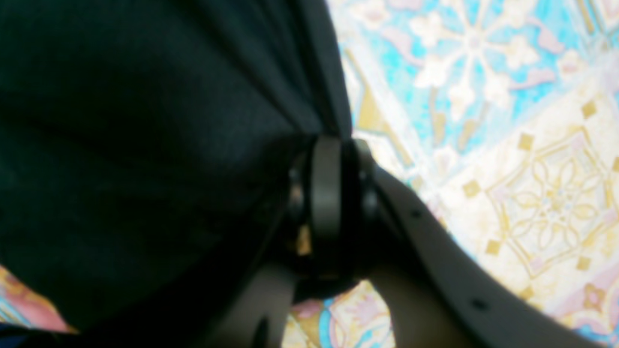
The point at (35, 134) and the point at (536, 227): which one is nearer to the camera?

the point at (35, 134)

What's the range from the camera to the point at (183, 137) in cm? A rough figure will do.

roughly 13 cm

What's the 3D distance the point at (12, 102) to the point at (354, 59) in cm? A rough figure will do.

roughly 12 cm

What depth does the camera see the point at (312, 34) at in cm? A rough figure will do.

roughly 12 cm

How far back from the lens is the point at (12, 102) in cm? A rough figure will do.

roughly 12 cm

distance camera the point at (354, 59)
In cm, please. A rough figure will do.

roughly 14 cm

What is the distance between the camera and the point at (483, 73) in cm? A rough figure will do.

roughly 14 cm

